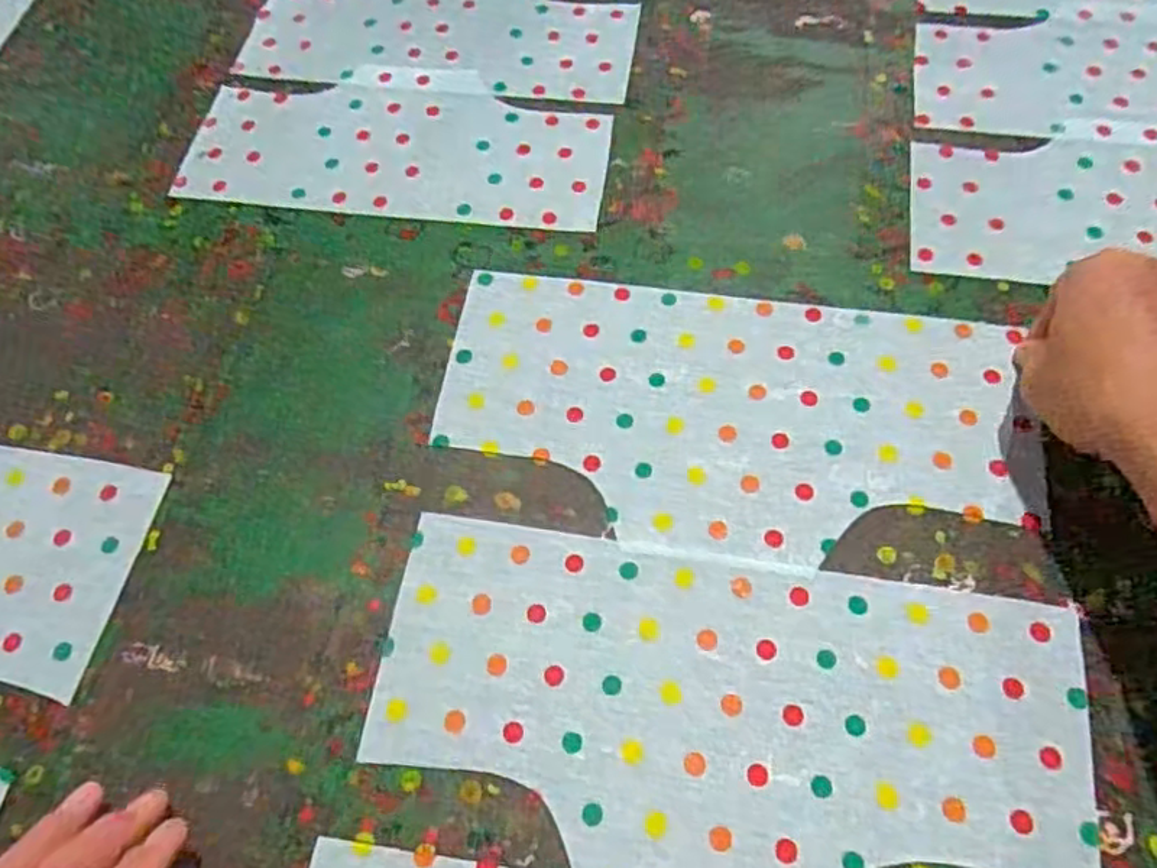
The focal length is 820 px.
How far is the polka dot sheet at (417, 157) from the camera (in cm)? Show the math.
Opposite edges: (193, 138), (607, 174)
Physical size: about 28.5 cm
Apparent size = sqrt((607 - 193)^2 + (174 - 138)^2) = 416 px
Depth = focal length * physical size / apparent size = 820 * 28.5 / 416 = 56.2 cm
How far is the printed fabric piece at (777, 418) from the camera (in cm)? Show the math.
Opposite edges: (437, 398), (1043, 465)
Physical size: about 33.8 cm
Apparent size = sqrt((1043 - 437)^2 + (465 - 398)^2) = 610 px
Depth = focal length * physical size / apparent size = 820 * 33.8 / 610 = 45.4 cm
